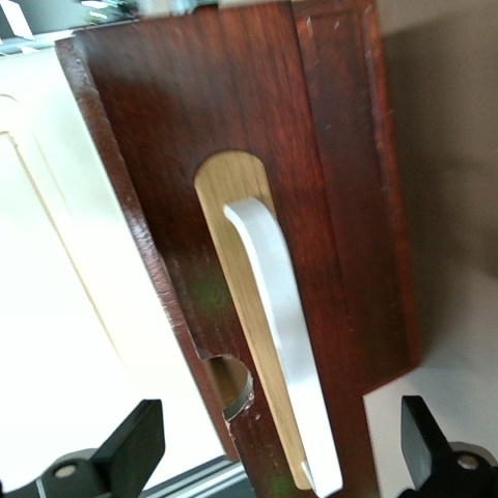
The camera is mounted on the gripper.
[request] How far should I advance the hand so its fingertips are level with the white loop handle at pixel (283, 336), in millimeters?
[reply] 6 mm.
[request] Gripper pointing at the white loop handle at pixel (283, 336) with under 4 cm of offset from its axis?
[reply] Yes
